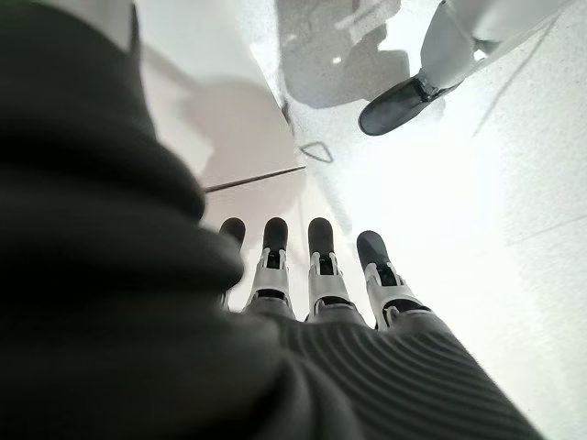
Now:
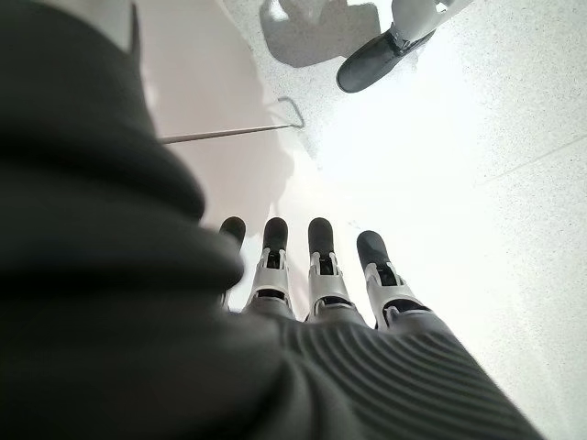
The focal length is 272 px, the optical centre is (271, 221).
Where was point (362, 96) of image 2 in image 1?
[385, 140]
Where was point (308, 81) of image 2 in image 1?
[328, 122]
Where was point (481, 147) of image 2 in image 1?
[517, 201]
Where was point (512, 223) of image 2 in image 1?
[552, 287]
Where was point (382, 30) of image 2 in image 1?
[409, 76]
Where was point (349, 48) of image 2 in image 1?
[373, 91]
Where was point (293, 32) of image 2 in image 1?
[315, 74]
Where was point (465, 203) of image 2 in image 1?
[498, 261]
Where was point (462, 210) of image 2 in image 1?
[495, 268]
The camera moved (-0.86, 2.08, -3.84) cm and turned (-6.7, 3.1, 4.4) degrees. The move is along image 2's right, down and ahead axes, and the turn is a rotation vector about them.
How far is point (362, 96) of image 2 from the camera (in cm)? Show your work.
In image 1: (385, 140)
Lens distortion: small
Without the rotation = (385, 140) rotated by (6.7, -3.1, -4.4) degrees = (365, 98)
Parallax in x = 365 − 362 = 3 px, too small to triangulate
Depth by eye ≈ 54.7 cm
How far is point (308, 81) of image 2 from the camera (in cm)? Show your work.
In image 1: (328, 122)
Lens distortion: small
Without the rotation = (328, 122) rotated by (6.7, -3.1, -4.4) degrees = (306, 82)
Parallax in x = 306 − 308 = -2 px, too small to triangulate
Depth by eye ≈ 55.5 cm
